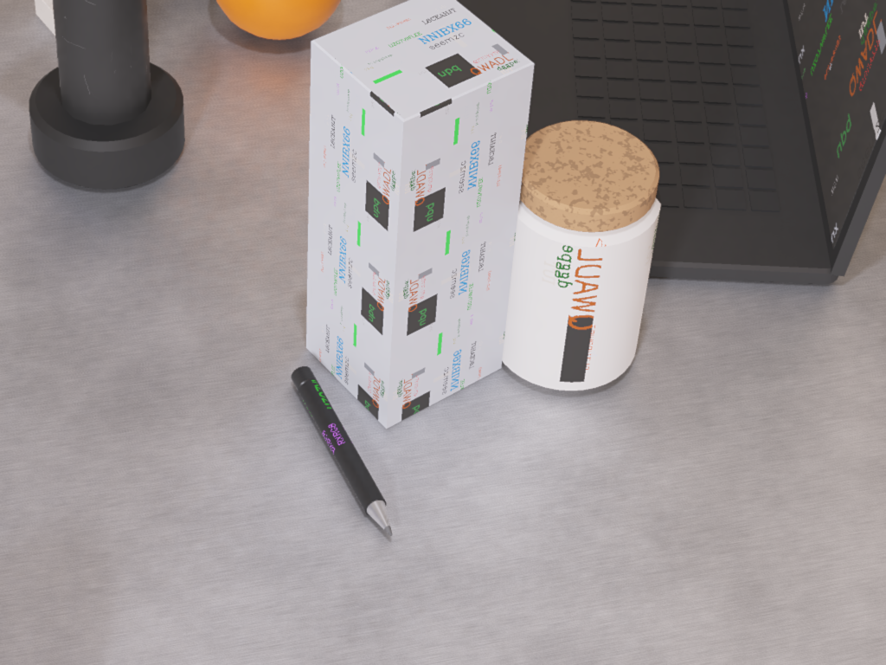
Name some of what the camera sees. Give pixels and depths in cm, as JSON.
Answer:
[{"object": "marker", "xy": [341, 446], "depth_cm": 105.8}, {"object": "box", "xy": [413, 202], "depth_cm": 98.0}]

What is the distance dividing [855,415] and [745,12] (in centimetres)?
33.0

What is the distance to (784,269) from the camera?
1168mm

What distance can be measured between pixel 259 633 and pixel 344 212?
0.203 metres

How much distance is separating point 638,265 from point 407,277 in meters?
0.121

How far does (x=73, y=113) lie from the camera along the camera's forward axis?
1186mm

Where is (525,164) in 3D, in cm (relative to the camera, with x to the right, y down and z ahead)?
(4.0, -8.2, 104.0)

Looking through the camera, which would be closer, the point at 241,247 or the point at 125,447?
the point at 125,447

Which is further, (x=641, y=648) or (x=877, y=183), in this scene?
(x=877, y=183)

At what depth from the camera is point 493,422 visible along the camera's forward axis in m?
1.090

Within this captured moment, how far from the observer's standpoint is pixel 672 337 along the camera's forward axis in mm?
1141

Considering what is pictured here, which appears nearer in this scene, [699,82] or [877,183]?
[877,183]

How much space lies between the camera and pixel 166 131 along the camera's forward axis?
3.905 feet

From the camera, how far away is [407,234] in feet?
3.257

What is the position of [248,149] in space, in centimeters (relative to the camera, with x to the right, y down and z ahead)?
(-11.2, -10.6, 123.1)

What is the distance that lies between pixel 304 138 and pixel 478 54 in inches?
11.08

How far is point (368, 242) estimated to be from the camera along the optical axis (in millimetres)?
1014

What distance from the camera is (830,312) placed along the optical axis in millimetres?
1162
